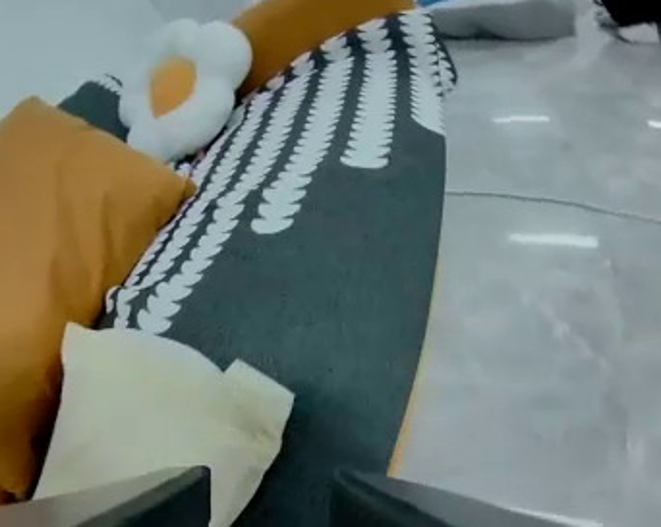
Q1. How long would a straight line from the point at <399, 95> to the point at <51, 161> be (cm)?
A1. 43.7

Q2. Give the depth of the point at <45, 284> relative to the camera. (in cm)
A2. 22.9

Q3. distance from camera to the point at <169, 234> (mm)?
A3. 329

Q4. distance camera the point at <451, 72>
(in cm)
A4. 41.9

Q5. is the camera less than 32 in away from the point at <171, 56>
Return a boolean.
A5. True

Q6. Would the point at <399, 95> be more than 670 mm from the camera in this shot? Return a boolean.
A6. False

